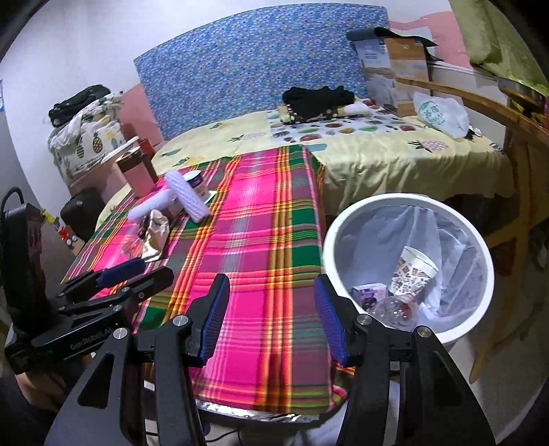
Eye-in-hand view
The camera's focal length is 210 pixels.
Looking through the camera, point <266, 62> is about 110 cm away.
Relative to the camera, point <278, 196> sits at a depth of 36 cm.
The actual distance between point <408, 212> and point <278, 196> is close to 22 cm.
Point <138, 295> is at a depth of 13 cm.
Point <408, 212> lies at roughly 28 cm from the camera.
Checking point <292, 123> against point <245, 100>, the one with less depth is point <292, 123>.
